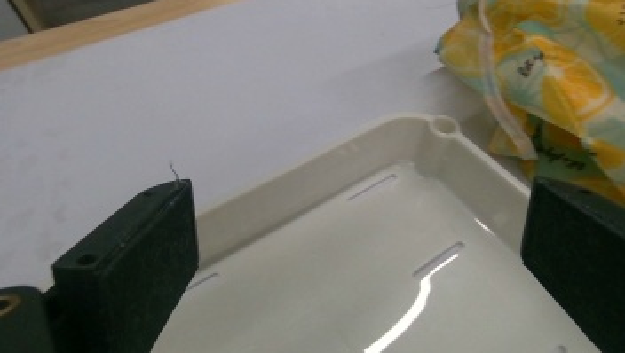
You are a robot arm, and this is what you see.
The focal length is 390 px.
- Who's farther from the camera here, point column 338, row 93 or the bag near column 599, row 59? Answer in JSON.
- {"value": "point column 338, row 93"}
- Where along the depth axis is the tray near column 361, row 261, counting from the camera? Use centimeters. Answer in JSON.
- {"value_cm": 20.0}
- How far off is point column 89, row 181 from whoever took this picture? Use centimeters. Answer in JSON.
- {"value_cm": 23.5}
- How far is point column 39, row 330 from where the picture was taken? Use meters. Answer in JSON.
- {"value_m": 0.055}
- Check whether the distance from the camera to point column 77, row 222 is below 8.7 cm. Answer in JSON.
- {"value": false}
